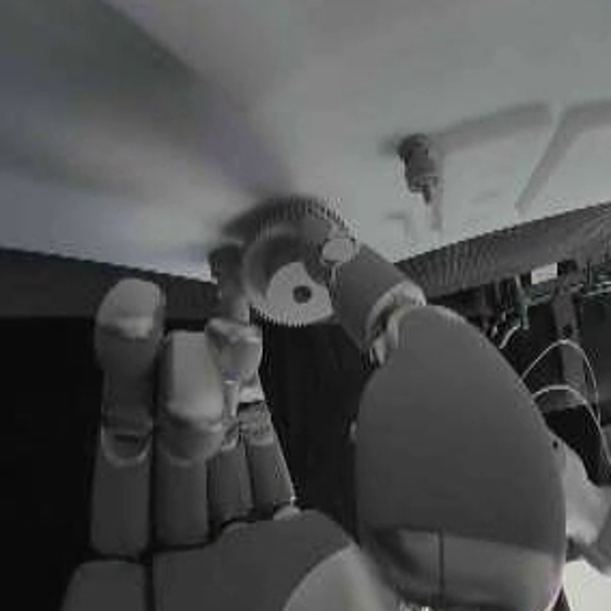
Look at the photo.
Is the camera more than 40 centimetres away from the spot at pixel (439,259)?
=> No
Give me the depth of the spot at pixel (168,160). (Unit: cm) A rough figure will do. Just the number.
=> 9
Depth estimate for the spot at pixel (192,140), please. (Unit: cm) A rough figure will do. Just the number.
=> 8
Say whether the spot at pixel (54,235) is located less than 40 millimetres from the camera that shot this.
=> No
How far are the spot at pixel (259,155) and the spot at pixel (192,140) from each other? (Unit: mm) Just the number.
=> 25
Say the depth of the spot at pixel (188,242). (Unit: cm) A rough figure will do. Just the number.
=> 14
